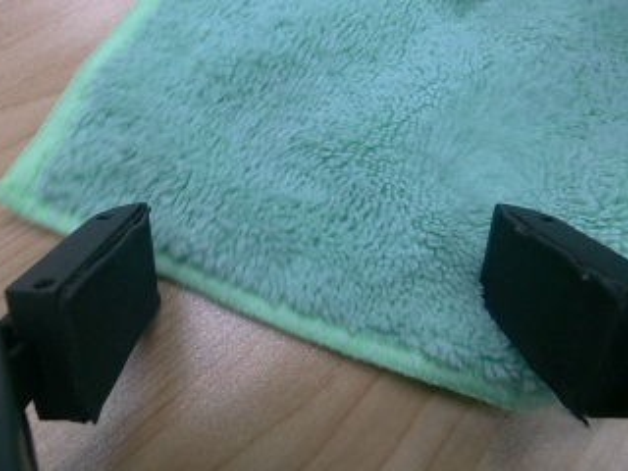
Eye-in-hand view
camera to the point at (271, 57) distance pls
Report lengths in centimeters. 10.9
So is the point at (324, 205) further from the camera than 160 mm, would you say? nope
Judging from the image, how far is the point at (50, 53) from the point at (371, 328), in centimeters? 12.3
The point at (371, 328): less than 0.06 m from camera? nope
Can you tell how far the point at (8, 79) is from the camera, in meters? 0.119
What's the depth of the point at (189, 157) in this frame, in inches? 3.8
